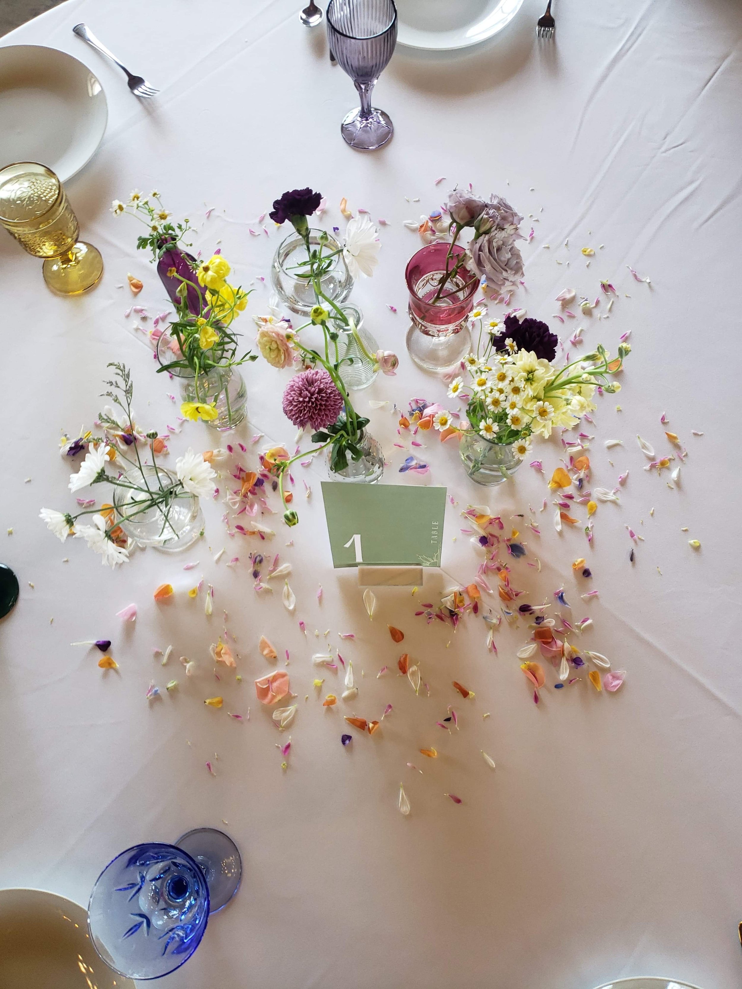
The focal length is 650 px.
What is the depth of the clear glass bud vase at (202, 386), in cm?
108.1
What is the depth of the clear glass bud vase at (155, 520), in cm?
101.2
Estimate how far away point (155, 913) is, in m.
0.780
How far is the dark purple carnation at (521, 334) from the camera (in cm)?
79.4
